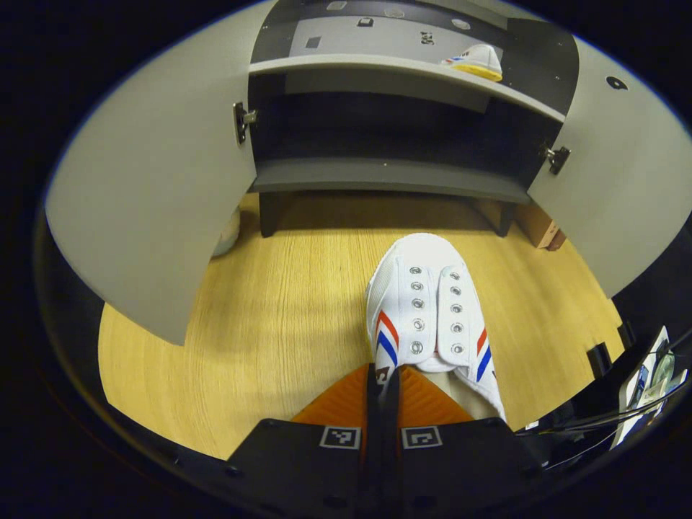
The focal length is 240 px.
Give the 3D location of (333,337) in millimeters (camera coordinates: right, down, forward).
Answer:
(-15, 90, 222)

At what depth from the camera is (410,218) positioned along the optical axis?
358 mm

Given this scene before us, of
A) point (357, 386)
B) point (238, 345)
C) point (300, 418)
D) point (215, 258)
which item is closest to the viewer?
point (300, 418)

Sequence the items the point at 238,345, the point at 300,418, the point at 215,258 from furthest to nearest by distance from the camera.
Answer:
the point at 215,258 > the point at 238,345 > the point at 300,418

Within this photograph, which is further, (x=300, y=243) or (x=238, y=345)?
(x=300, y=243)

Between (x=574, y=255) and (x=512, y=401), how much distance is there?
17.79 inches

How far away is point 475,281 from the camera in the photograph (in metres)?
0.279

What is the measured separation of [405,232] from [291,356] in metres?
0.247

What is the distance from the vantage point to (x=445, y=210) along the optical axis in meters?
0.383

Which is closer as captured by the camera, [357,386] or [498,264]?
[357,386]

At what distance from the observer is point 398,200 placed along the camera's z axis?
390mm

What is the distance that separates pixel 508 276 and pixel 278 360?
340 millimetres

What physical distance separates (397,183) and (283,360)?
244 mm

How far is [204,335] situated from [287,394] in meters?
0.118

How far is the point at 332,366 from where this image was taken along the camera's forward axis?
202 mm

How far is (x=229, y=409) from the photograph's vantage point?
16.6 cm

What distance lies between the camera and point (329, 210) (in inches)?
13.89

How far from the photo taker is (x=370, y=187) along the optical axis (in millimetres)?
245

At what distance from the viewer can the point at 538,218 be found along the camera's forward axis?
33.9 centimetres

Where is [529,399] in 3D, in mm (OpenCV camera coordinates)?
(211, 196, 160)

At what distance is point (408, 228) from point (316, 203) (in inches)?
6.05

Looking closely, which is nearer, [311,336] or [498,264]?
[311,336]

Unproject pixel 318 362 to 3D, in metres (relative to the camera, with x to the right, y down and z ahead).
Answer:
(-0.030, 0.113, 0.204)
